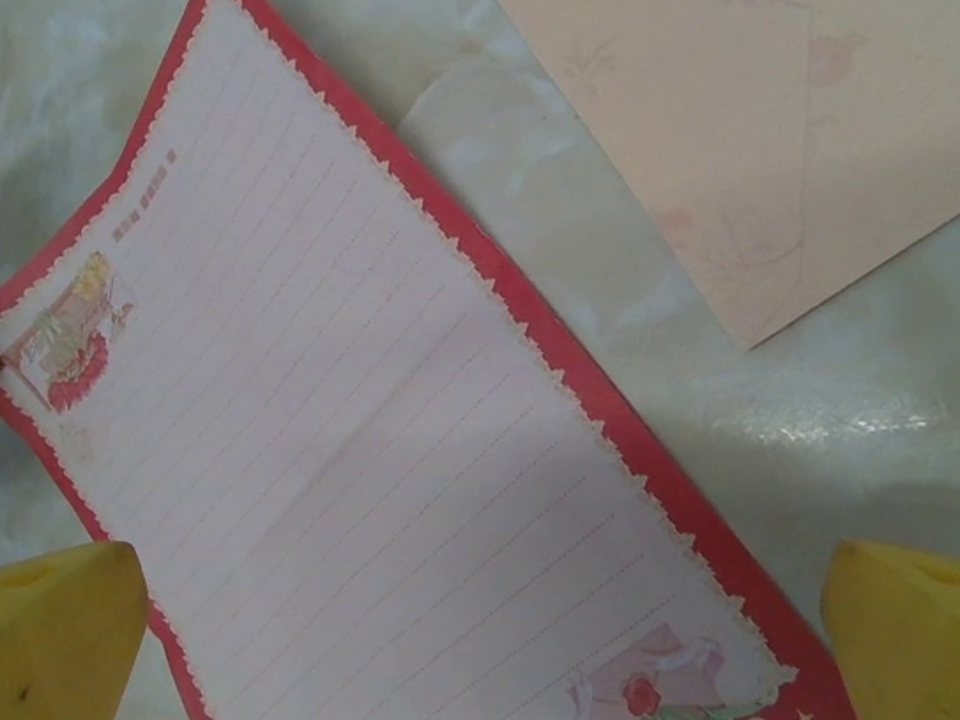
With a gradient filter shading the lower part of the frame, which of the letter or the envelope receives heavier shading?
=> The letter
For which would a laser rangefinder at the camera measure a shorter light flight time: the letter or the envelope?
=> The envelope
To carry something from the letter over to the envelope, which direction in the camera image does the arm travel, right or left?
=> Right
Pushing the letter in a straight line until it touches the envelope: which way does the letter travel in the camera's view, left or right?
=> Right
